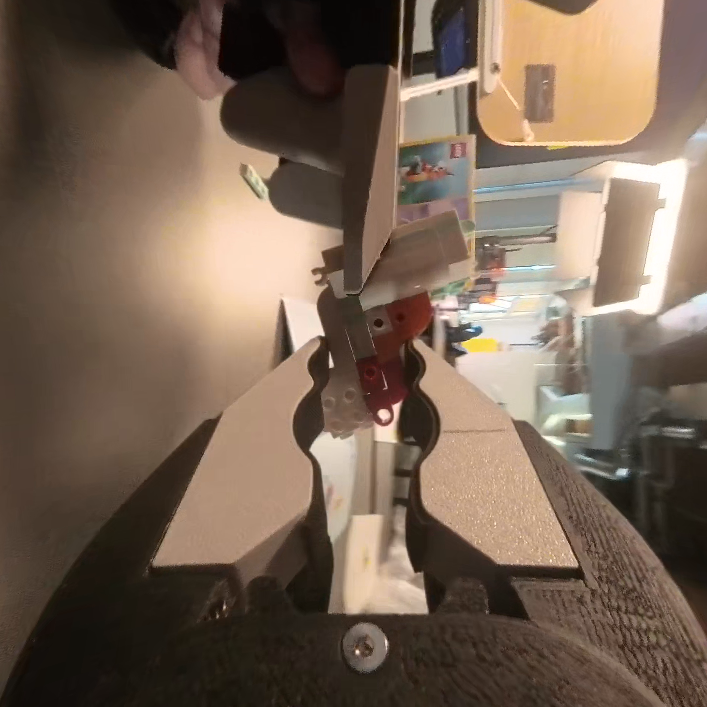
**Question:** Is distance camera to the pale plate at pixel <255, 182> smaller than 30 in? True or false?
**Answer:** True.

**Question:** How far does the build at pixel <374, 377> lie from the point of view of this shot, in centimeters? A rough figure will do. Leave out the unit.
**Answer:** 14

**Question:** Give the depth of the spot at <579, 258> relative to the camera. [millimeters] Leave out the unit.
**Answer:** 807

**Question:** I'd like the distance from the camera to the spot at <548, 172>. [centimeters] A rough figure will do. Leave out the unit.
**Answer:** 481

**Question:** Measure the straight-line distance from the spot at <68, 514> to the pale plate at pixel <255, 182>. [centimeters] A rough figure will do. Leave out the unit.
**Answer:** 21

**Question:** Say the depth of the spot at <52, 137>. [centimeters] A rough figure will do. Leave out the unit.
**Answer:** 14

